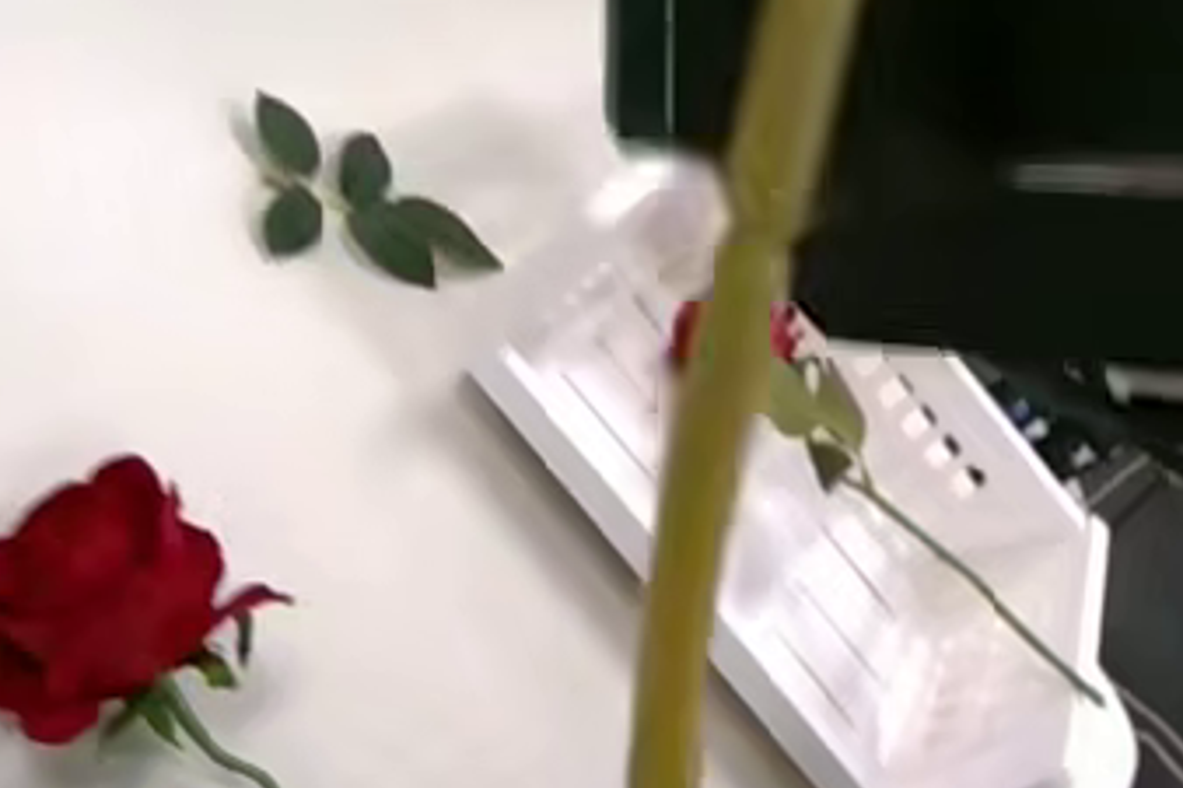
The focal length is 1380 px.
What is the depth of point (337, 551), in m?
0.559
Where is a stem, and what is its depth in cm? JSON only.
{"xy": [173, 702], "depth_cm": 45.1}
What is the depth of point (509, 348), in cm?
65.2
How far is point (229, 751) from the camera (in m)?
0.474
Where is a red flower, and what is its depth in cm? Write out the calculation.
Location: (117, 583)
Edge pixels: (37, 507), (152, 684)
Span in the image = √((152 - 37)² + (684 - 507)²) = 211 px
Physical span ≈ 6.5 cm
Distance = focal length · physical span / span in the image = 1380 · 6.5 / 211 = 42.5 cm
